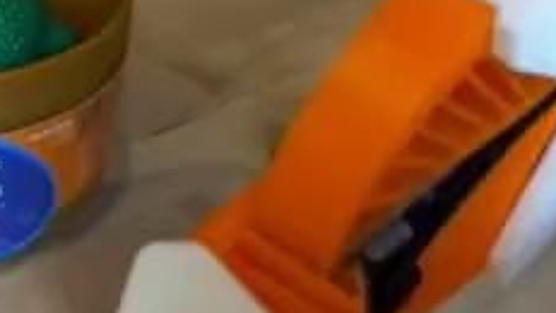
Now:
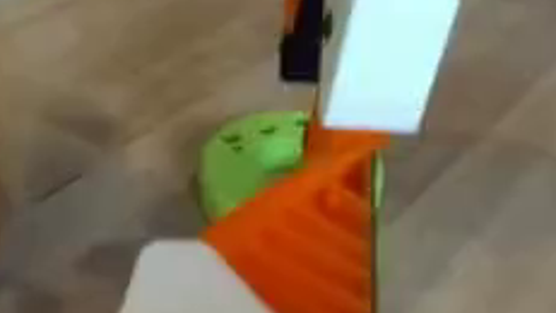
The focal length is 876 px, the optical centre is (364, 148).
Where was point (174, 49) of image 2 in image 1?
[291, 17]
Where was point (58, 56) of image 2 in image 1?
[181, 5]
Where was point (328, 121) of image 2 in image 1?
hidden
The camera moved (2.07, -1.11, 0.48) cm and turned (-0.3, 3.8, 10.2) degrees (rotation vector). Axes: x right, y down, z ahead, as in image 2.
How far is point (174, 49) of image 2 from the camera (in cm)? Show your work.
Match in image 1: (291, 17)
Lens distortion: small
Corrected for the turn = (291, 17) rotated by (0.3, -3.8, -10.2) degrees = (210, 32)
Parallax in x = 210 - 174 = 36 px
Pixels from centre = 210 - 364 = -154 px
Depth = (focal length * move right - pixels from centre * move ahead) / parallax = (876 * 2.07 - (-154) * 0.48) / 36 = (1813.32 - (-73.92)) / 36 = 1887.24 / 36 = 52.4 cm
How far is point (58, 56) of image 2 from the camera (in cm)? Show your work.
Match in image 1: (181, 5)
Lens distortion: small
Corrected for the turn = (181, 5) rotated by (0.3, -3.8, -10.2) degrees = (96, 38)
Parallax in x = 96 - 58 = 38 px
Pixels from centre = 96 - 364 = -268 px
Depth = (focal length * move right - pixels from centre * move ahead) / parallax = (876 * 2.07 - (-268) * 0.48) / 38 = (1813.32 - (-128.64)) / 38 = 1941.96 / 38 = 51.1 cm
